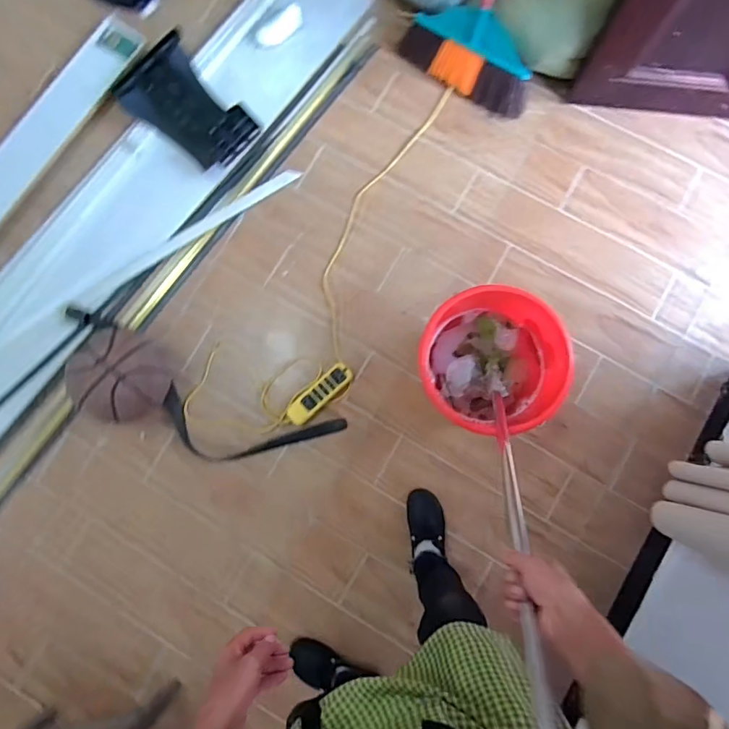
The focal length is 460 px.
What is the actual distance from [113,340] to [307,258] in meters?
0.524

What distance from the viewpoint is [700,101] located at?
1.225m

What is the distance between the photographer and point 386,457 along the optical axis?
3.929ft

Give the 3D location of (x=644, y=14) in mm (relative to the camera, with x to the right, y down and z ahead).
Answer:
(631, -788, 1030)

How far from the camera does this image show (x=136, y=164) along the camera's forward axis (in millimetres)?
1332

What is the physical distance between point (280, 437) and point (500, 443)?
62.2 centimetres

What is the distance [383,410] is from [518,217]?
650 mm

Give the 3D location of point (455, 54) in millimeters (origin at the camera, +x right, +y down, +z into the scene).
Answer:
(252, -855, 1262)

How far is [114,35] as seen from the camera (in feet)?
4.587

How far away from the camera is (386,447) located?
3.936ft

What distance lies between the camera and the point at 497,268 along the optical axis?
1.251 metres

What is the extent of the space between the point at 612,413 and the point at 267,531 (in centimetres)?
95.4

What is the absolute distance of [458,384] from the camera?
1.026 meters

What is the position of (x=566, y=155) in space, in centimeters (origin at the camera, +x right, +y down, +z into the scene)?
(57.6, -59.5, 130.4)

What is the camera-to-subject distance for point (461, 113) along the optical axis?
4.306ft

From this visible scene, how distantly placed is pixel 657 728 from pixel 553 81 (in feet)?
4.898

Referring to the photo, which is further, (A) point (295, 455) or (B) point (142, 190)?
(B) point (142, 190)

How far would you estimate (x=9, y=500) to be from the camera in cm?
118.6

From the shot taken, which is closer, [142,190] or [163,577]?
[163,577]

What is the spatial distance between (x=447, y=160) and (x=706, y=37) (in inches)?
25.27
